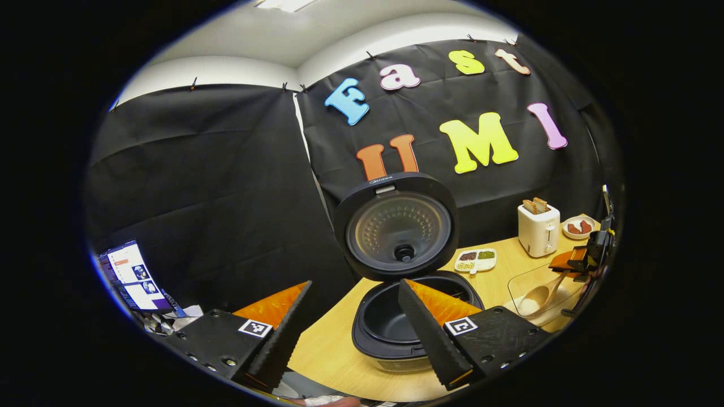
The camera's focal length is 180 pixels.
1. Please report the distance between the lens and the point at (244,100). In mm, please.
about 688 millimeters
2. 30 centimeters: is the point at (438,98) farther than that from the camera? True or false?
true
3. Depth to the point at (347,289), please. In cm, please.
about 109.0 centimeters
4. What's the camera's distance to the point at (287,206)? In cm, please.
about 88.8 centimeters
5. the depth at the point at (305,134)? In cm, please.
about 101.9 centimeters
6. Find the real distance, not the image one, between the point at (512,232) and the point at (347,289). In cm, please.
about 105.2 centimeters
